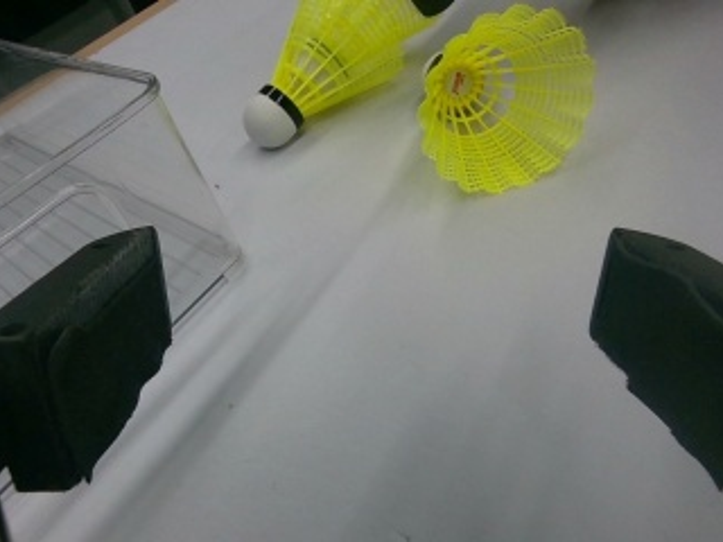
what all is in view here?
Two yellow shuttlecocks, a clear plastic container and dark gripper fingers over a white surface.
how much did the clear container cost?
Can't tell the container's price from a photo.
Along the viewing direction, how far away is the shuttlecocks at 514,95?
20.6 cm
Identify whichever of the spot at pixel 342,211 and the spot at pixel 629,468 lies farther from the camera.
The spot at pixel 342,211
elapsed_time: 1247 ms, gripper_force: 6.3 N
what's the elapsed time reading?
1247 ms
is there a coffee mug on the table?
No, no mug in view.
